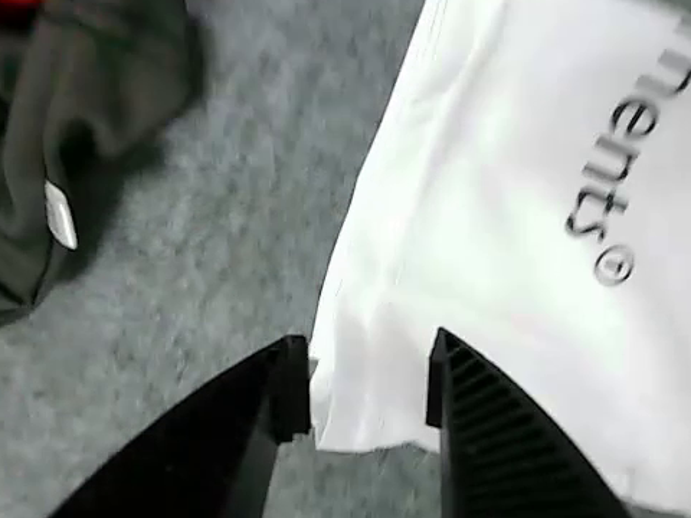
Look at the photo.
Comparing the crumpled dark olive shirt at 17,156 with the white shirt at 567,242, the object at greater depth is the white shirt.
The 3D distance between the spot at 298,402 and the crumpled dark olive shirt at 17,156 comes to 3.6 in.
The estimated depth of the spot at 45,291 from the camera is 7.3 in.
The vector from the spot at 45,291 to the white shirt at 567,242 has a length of 6.1 in.
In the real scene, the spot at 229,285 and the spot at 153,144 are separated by 1.9 in, point to point.
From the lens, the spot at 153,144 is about 7.4 in away.
